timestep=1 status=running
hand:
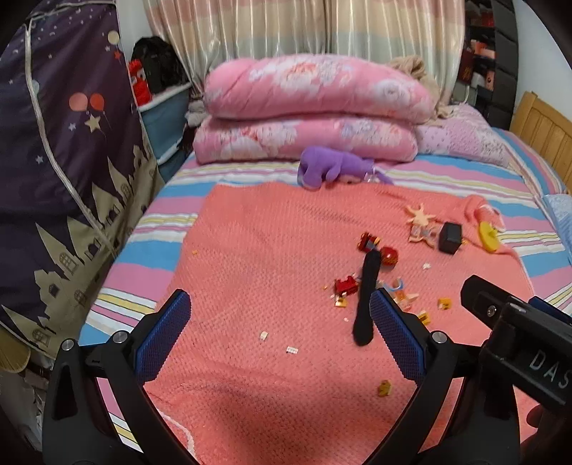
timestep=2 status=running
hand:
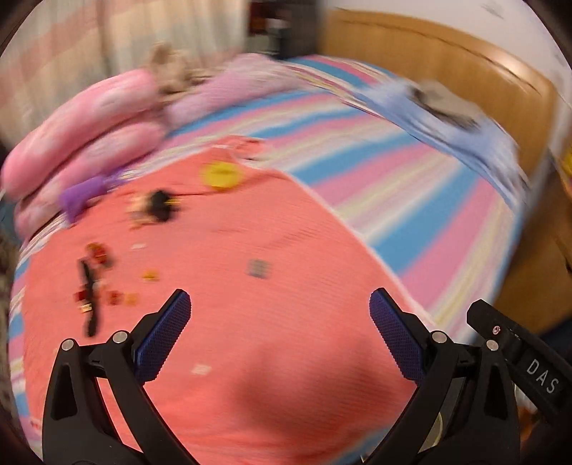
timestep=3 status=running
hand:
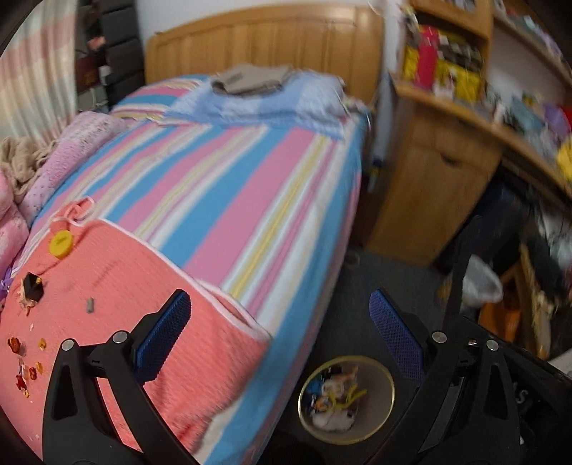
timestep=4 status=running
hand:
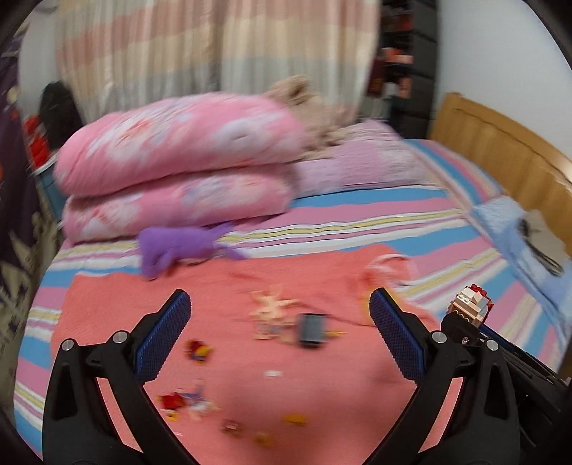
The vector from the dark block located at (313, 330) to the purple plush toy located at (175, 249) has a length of 0.301 m.
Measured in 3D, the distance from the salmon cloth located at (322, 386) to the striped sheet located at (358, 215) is 0.475 m.
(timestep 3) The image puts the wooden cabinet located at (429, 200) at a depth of 0.649 m.
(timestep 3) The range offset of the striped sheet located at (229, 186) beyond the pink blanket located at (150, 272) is 0.129 m.
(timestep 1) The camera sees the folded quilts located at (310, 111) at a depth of 0.545 m.
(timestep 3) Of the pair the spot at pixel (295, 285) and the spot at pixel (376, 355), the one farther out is the spot at pixel (376, 355).
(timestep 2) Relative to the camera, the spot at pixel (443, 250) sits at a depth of 0.305 m.
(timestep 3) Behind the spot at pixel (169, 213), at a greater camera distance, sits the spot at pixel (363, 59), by 0.302 m.
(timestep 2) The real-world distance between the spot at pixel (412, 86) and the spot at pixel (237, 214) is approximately 0.782 m.
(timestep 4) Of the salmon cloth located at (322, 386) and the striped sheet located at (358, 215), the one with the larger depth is the striped sheet.
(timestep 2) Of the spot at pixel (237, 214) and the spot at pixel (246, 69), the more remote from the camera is the spot at pixel (246, 69).
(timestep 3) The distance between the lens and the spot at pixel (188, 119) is 0.714 m.
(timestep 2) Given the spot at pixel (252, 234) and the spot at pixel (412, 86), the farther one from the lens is the spot at pixel (412, 86).
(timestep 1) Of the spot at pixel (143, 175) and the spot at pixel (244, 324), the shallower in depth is the spot at pixel (244, 324).
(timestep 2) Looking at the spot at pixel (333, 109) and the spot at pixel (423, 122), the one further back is the spot at pixel (333, 109).
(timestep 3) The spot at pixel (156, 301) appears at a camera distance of 0.251 m.
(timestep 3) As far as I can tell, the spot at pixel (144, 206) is 0.411 m from the camera.
